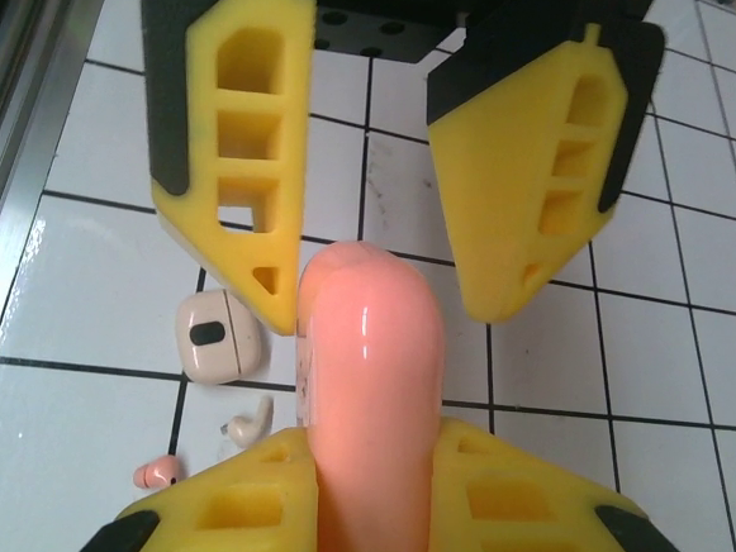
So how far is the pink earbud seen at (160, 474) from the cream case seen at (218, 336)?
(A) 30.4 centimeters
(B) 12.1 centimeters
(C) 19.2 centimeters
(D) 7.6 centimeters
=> D
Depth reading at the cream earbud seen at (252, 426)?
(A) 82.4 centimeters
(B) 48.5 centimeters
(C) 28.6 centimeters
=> C
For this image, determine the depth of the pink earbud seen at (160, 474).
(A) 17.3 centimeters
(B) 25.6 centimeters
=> B
